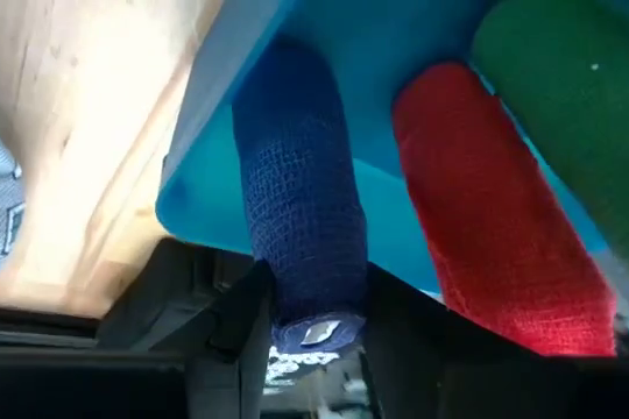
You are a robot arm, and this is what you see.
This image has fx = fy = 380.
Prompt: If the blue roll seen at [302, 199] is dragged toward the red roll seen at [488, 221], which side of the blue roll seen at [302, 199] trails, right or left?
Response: left

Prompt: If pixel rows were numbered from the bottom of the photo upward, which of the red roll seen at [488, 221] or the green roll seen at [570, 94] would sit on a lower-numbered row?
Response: the red roll

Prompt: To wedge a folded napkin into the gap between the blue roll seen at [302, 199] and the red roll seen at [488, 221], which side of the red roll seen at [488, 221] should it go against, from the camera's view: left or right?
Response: left

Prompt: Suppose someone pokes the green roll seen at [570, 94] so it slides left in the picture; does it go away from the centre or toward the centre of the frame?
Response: toward the centre

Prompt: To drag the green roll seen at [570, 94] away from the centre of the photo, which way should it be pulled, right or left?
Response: right

